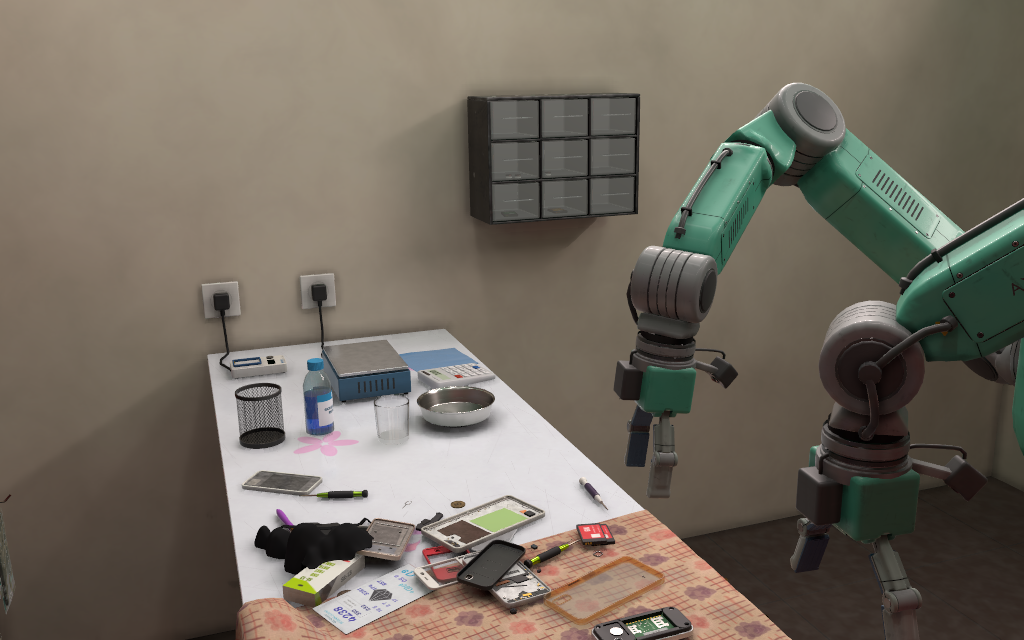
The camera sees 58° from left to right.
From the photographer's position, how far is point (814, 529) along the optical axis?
0.780 meters

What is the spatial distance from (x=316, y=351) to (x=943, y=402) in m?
2.120

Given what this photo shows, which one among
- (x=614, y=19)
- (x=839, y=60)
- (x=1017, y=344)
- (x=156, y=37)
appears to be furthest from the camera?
(x=839, y=60)

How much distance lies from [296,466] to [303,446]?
0.088 meters

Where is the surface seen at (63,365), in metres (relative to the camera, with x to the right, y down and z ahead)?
(-1.035, 0.105, 2.131)

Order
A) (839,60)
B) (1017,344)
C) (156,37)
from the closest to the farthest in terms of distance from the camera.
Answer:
(1017,344) → (156,37) → (839,60)

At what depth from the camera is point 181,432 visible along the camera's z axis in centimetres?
226.0

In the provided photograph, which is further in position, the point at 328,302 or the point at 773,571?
the point at 773,571

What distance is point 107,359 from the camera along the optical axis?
2.160 meters

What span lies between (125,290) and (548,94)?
1125 millimetres

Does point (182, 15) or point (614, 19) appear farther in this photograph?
point (614, 19)

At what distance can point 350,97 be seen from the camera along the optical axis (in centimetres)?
220.6

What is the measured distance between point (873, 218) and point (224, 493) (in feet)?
5.800

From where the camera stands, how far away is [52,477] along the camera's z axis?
7.158ft

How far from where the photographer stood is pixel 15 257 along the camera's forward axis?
2043 mm

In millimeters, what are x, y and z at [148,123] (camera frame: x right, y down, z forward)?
(-815, -440, 2070)

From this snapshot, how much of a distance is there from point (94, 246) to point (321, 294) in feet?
1.703

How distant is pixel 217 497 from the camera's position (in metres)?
2.329

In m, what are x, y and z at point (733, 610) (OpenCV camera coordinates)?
(0.273, 0.358, 1.138)

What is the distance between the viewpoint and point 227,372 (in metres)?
2.088

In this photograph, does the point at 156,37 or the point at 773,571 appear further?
the point at 773,571

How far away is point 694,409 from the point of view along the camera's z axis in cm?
276.3

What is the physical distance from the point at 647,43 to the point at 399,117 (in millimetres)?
696
